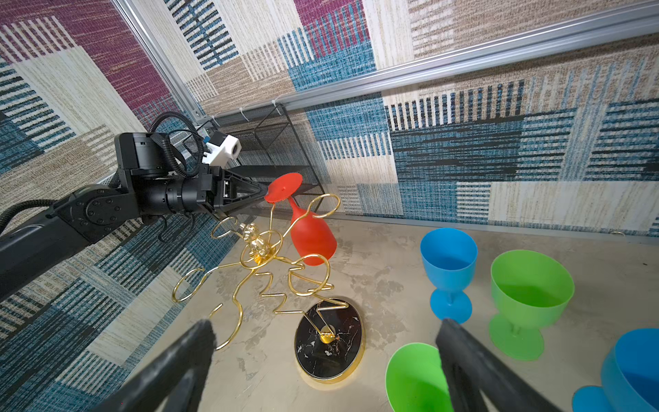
**Question:** Please give distance of pixel (143, 107) from pixel (256, 200).
A) 57 centimetres
B) 36 centimetres
**Answer:** A)

**Question:** Please give distance of pixel (153, 69) from pixel (147, 206).
A) 27 centimetres
B) 58 centimetres
**Answer:** B)

**Question:** Please give distance of pixel (157, 194) from pixel (443, 394).
A) 50 centimetres
B) 75 centimetres
C) 114 centimetres
D) 33 centimetres
**Answer:** A)

**Question:** Does pixel (443, 394) or pixel (153, 69) sit farther from the camera?
A) pixel (153, 69)
B) pixel (443, 394)
**Answer:** A)

**Question:** How far is pixel (143, 107) from me, looking through this camera?
A) 69 centimetres
B) 42 centimetres
**Answer:** A)

**Question:** Quick one: depth of pixel (433, 59)?
A) 39 centimetres
B) 20 centimetres
**Answer:** A)

**Question:** How much distance separates the camera from pixel (147, 206)?
A) 10 centimetres
B) 24 centimetres
C) 16 centimetres
D) 36 centimetres
**Answer:** D)

